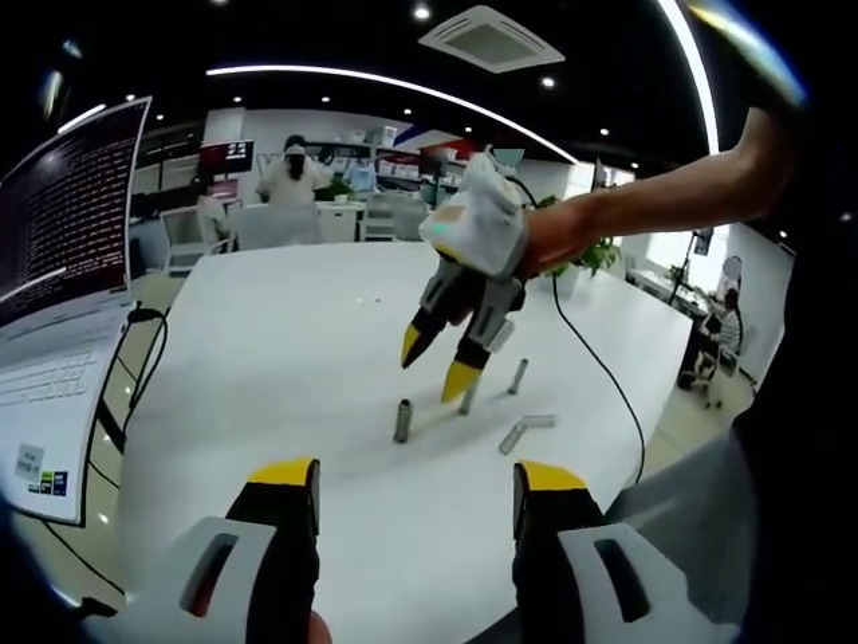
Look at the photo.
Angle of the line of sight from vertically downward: 64 degrees
